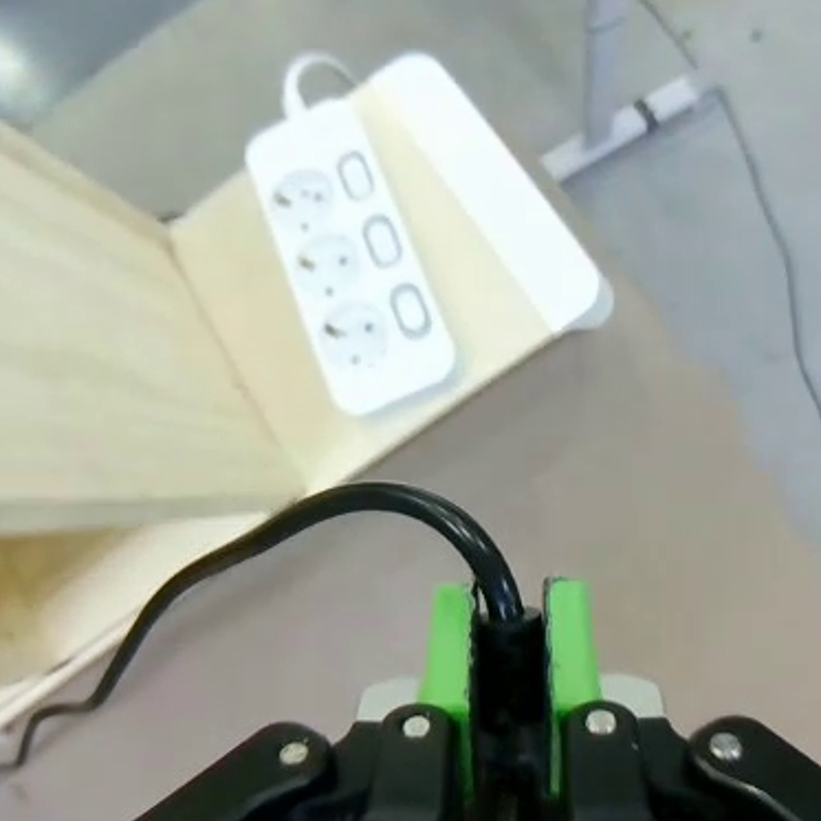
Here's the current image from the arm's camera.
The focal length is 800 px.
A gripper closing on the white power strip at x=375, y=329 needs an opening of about 7.0cm.
